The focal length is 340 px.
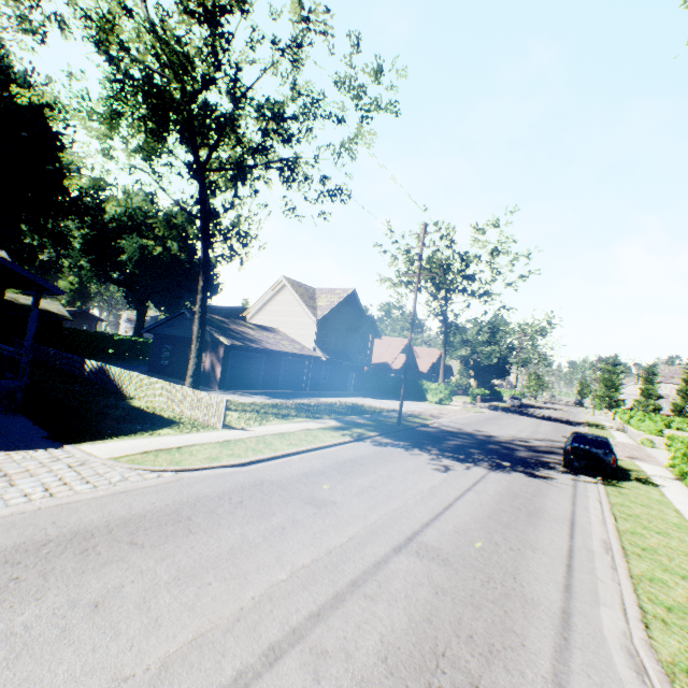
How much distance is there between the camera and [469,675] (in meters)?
4.00

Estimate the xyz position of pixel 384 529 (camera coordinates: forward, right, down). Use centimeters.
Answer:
(732, 86, 394)

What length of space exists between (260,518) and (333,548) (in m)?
1.68

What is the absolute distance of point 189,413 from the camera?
48.9ft

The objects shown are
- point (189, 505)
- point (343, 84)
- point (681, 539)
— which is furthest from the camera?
point (343, 84)

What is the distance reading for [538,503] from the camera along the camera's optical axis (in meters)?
10.3

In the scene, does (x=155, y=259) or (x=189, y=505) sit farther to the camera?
(x=155, y=259)

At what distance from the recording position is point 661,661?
4.53 metres

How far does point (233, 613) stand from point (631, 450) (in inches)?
1124

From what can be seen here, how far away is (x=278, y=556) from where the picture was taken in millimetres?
5816

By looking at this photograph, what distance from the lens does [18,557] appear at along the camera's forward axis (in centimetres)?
489

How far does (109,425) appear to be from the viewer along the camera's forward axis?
40.1 ft

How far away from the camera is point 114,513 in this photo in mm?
6426

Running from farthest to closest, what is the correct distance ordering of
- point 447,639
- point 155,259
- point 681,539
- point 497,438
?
point 155,259 → point 497,438 → point 681,539 → point 447,639

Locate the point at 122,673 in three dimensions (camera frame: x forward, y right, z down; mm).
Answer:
(3471, -2240, 3324)

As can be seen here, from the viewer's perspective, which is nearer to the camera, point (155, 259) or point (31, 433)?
point (31, 433)

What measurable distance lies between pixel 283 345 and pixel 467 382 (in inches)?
1885

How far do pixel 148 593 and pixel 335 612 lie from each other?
251 centimetres

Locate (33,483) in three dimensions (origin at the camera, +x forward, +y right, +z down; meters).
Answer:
(7.10, -6.40, 2.87)

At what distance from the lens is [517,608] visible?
5352 mm

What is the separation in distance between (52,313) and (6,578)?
48.8 metres

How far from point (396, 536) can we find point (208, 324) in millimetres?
22937

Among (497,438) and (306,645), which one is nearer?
(306,645)
